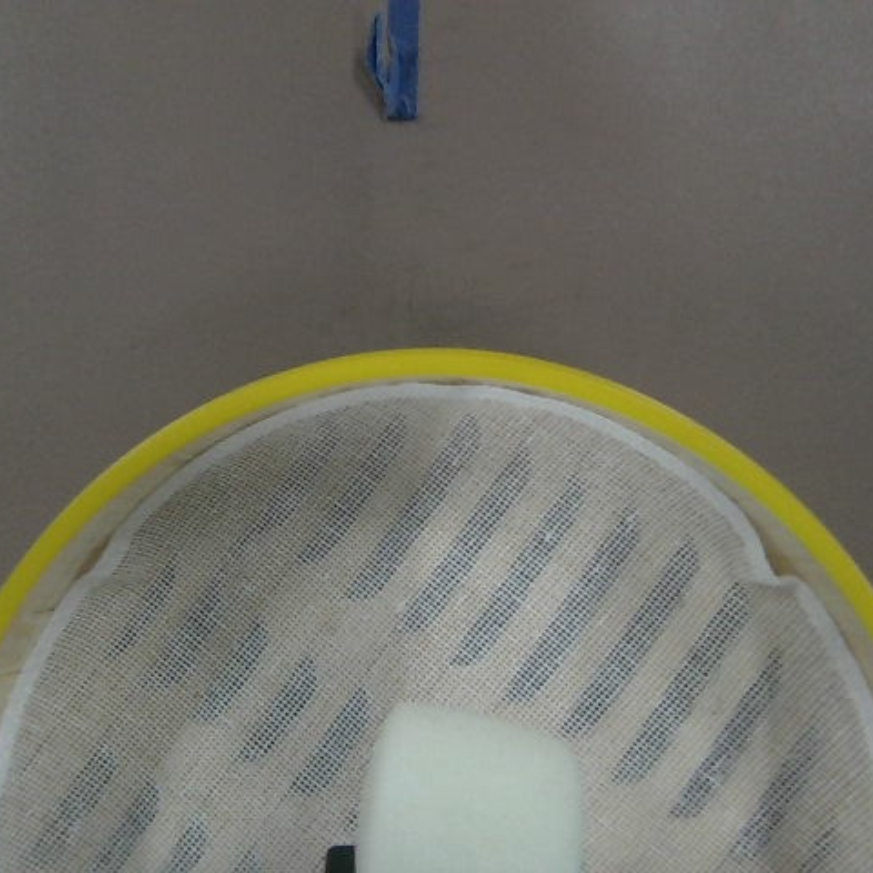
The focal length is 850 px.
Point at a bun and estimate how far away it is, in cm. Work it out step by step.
Position in the image: (473, 793)
Edge pixels: (364, 788), (581, 788)
Size in the image = 581 - 364 = 217 px
True size ~ 3.2 cm
Distance = focal length * true size / size in the image = 850 * 3.2 / 217 = 12.5 cm
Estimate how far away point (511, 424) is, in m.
0.21
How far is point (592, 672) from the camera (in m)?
0.21
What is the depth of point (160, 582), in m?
0.22
